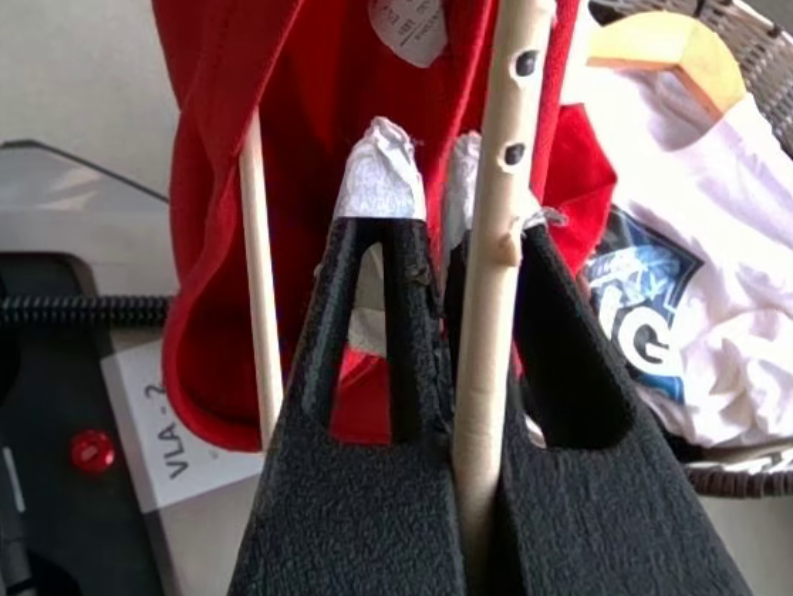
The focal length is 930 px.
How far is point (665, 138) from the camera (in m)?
0.64
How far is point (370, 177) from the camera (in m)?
0.11
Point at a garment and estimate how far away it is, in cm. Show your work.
Pixel: (768, 305)
Endpoints: (765, 122), (775, 440)
Apparent span = √((775 − 765)² + (440 − 122)²) = 318 px
True span ≈ 20.5 cm
Depth = focal length × true span ÷ apparent span = 930 × 20.5 ÷ 318 = 60.0 cm
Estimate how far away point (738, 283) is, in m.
0.57
